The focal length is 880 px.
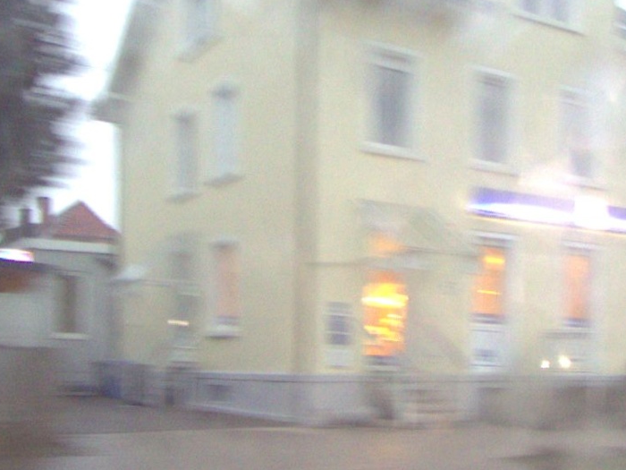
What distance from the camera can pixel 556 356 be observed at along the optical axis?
17634mm

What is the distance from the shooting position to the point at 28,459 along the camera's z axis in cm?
677

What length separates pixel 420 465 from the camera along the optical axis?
10943mm

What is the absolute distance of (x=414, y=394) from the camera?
1687 centimetres

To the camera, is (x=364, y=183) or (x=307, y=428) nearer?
(x=307, y=428)

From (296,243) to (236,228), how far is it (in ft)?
8.73

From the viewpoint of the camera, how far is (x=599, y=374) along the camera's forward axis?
815 inches

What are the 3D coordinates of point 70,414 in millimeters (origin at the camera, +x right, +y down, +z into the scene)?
(-1870, 1318, 6660)

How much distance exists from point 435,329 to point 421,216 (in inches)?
89.8

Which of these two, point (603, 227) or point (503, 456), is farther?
point (603, 227)

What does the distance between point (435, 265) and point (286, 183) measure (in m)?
3.56

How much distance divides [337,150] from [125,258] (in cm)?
1046

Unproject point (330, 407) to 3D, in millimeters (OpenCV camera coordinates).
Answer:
(336, 3096, 16283)

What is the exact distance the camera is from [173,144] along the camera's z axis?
23453 millimetres

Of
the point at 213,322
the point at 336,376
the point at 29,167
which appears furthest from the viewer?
the point at 213,322

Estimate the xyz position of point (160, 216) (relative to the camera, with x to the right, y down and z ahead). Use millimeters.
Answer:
(-4086, -476, 23786)

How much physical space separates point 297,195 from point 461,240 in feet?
13.1

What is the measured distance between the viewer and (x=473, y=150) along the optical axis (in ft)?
64.6

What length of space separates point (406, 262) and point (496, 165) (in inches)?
186

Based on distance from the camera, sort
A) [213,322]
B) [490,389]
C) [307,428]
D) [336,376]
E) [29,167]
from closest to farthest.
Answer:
[29,167] < [307,428] < [336,376] < [490,389] < [213,322]

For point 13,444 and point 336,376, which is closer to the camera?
point 13,444

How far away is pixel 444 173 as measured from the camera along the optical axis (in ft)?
62.3

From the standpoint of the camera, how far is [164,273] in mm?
23152
